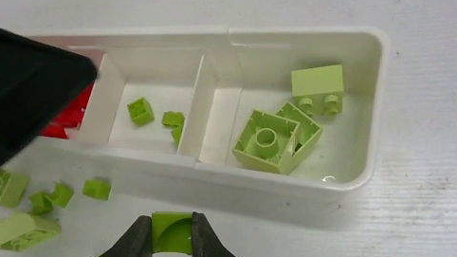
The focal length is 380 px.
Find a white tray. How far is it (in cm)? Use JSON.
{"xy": [212, 74], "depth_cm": 28.9}
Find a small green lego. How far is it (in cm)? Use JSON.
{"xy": [4, 186], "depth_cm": 33.3}
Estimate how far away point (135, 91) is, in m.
0.33
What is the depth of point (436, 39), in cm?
25.5
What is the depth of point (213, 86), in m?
0.29
